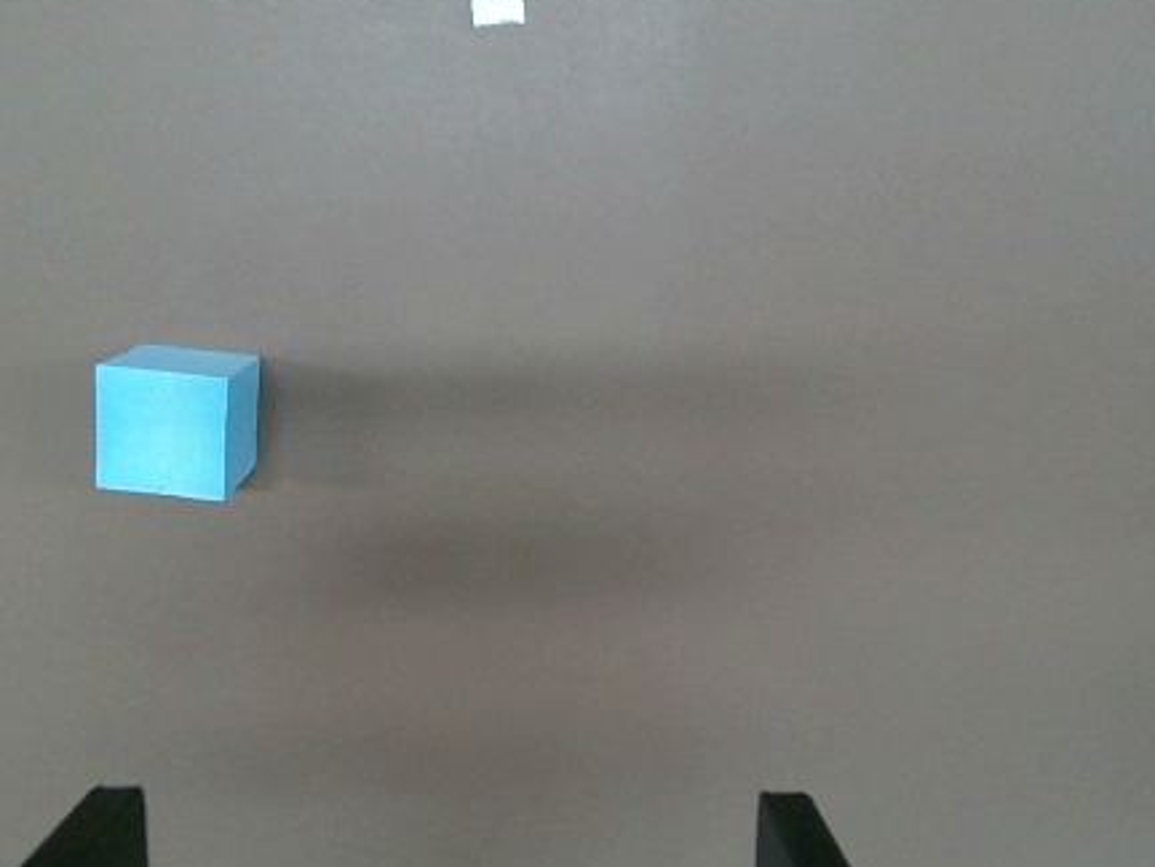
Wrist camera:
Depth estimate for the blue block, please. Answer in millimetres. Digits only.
474
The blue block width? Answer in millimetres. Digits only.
72
